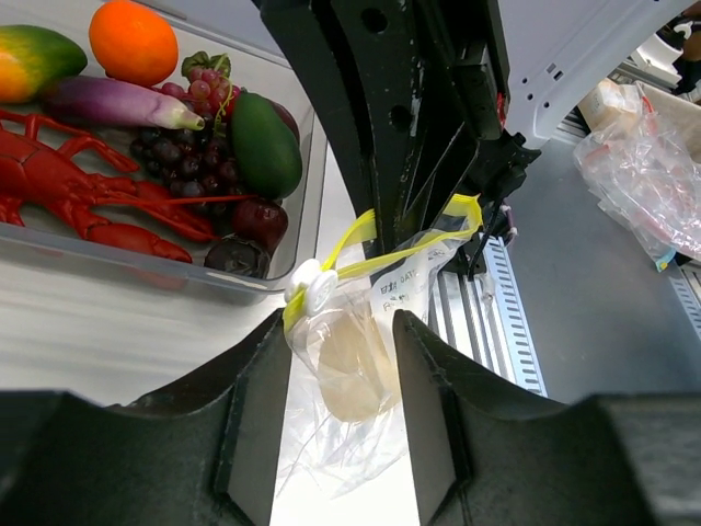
Question: If I put my fingers on the left side of the green avocado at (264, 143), from the camera's view, are they between the green avocado and the red lobster?
Answer: Yes

Question: With sorted(objs, key=lambda o: -o.x), would the red lobster appear after or before a detection at the image's centre column?
Answer: After

